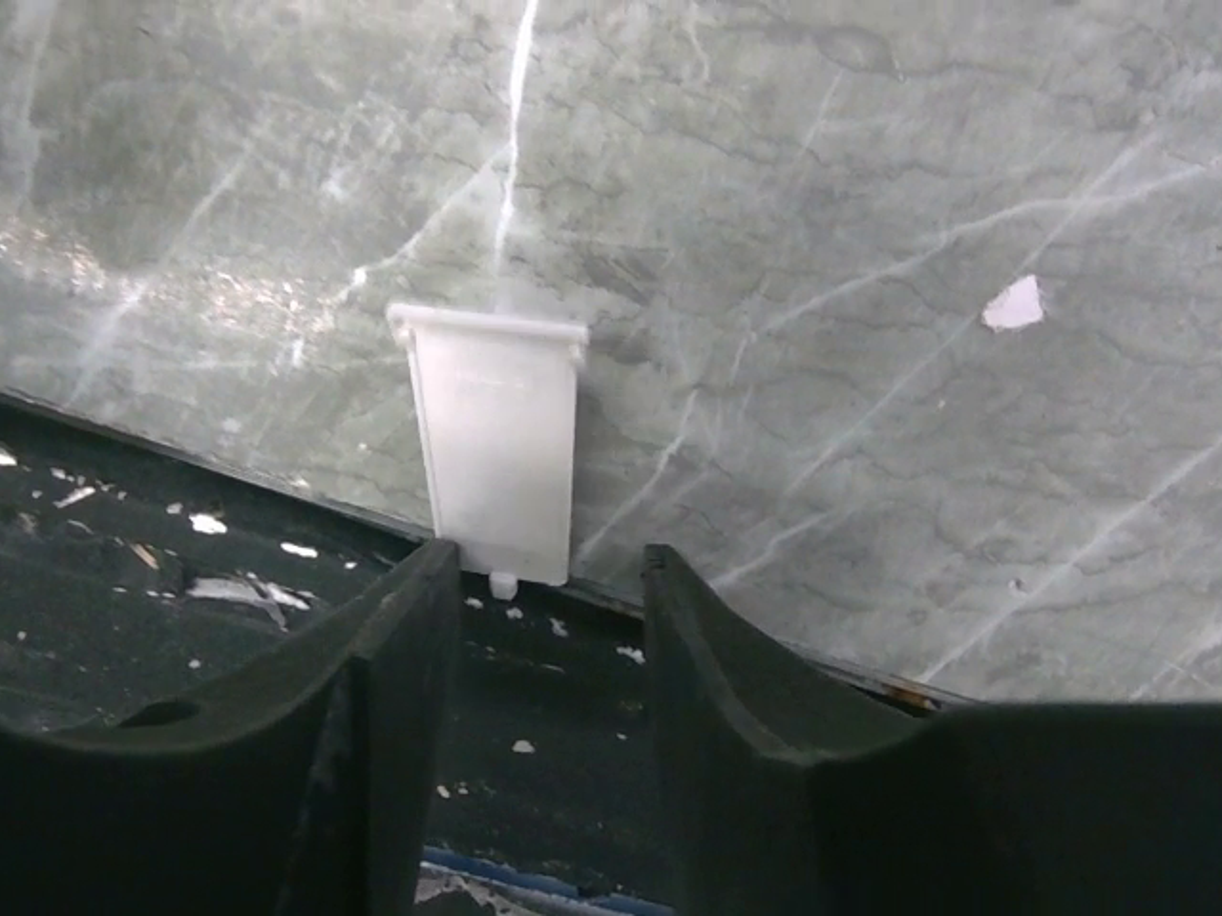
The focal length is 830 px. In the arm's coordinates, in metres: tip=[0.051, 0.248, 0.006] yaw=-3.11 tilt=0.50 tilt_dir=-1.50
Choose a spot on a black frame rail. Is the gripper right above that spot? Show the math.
Black frame rail: at (39, 516)
Spot straight below the gripper: (544, 558)
Offset right in the picture ≈ -0.090 m
Offset up in the picture ≈ 0.009 m
Picture right, in the arm's axes = (cos(yaw), sin(yaw)) = (cos(-3.11), sin(-3.11)) = (-1.000, -0.032)
Picture up, in the arm's axes = (-sin(yaw), cos(yaw)) = (0.032, -1.000)
Move = offset right × picture right + offset up × picture up = -0.090 × (-1.000, -0.032) + 0.009 × (0.032, -1.000) = (0.090, -0.006) m
Target = tip + move = (0.051, 0.248) + (0.090, -0.006) = (0.141, 0.242) m
Length of the move = √(0.090² + (-0.006)²) = 0.090 m
Lined up (within 0.02 m)? 0.090 ≥ 0.02, so no
